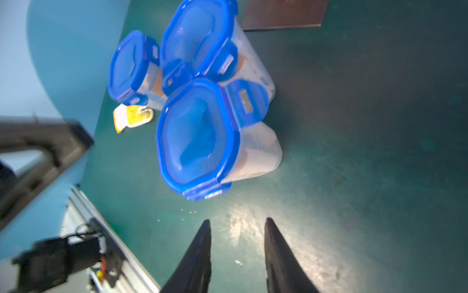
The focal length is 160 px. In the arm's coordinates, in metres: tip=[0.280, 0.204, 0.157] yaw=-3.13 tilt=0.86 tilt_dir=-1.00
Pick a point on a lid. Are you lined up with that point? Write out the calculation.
Lid: at (137, 51)
Going straight down, the gripper lands at: (294, 202)
Offset right in the image ≈ -0.139 m
Offset up in the image ≈ 0.168 m
Image right, in the arm's axes = (cos(yaw), sin(yaw)) = (cos(-3.13), sin(-3.13)) = (-1.000, -0.012)
Image up, in the arm's axes = (-sin(yaw), cos(yaw)) = (0.012, -1.000)
Move = offset right × image right + offset up × image up = -0.139 × (-1.000, -0.012) + 0.168 × (0.012, -1.000) = (0.141, -0.166) m
New position = tip + move = (0.280, 0.204) + (0.141, -0.166) = (0.421, 0.038) m
Distance to move = √(0.141² + (-0.166)²) = 0.218 m
Lined up (within 0.02 m)? 0.218 ≥ 0.02, so no
